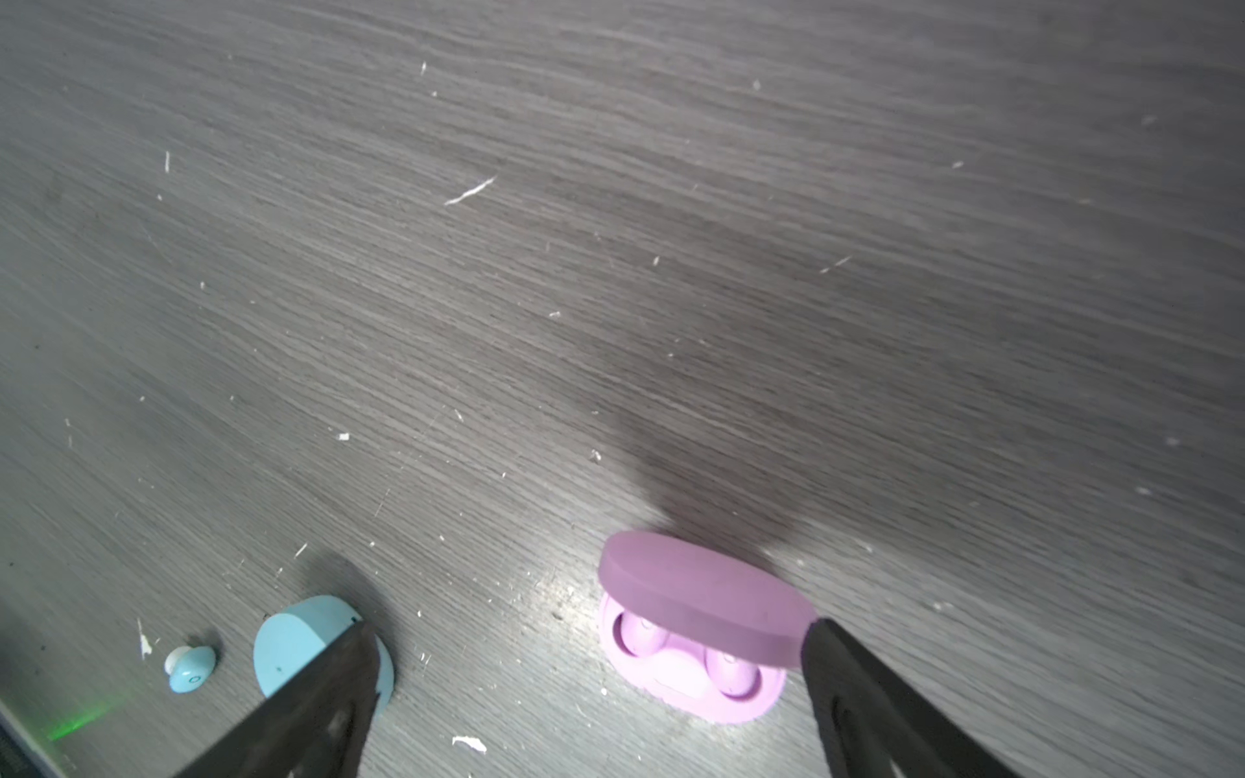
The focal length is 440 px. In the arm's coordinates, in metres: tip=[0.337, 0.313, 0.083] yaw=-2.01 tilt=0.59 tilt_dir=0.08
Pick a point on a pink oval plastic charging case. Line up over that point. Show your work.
Pink oval plastic charging case: pixel (702, 622)
Where the gripper would land: (624, 606)
Offset right in the image: about 0.019 m
Offset up in the image: about -0.001 m
Image right, in the arm's axes = (cos(yaw), sin(yaw)) = (cos(-2.01), sin(-2.01)) = (-0.425, -0.905)
Image up, in the arm's axes = (-sin(yaw), cos(yaw)) = (0.905, -0.425)
Move = offset right * image right + offset up * image up = 0.019 * (-0.425, -0.905) + (-0.001) * (0.905, -0.425) = (-0.009, -0.017) m
New position = tip + move = (0.337, 0.313) + (-0.009, -0.017) = (0.328, 0.296) m
Length of the move = sqrt((-0.009)^2 + (-0.017)^2) = 0.019 m
Lined up before moving (within 0.02 m)? 0.019 < 0.02, so yes
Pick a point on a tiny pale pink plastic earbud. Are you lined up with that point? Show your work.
Tiny pale pink plastic earbud: pixel (733, 673)
Where the gripper would land: (624, 606)
Offset right in the image: about 0.025 m
Offset up in the image: about -0.023 m
Image right, in the arm's axes = (cos(yaw), sin(yaw)) = (cos(-2.01), sin(-2.01)) = (-0.425, -0.905)
Image up, in the arm's axes = (-sin(yaw), cos(yaw)) = (0.905, -0.425)
Move = offset right * image right + offset up * image up = 0.025 * (-0.425, -0.905) + (-0.023) * (0.905, -0.425) = (-0.031, -0.013) m
New position = tip + move = (0.337, 0.313) + (-0.031, -0.013) = (0.306, 0.300) m
Length of the move = sqrt((-0.031)^2 + (-0.013)^2) = 0.034 m
Lined up (within 0.02 m)? 0.034 >= 0.02, so no
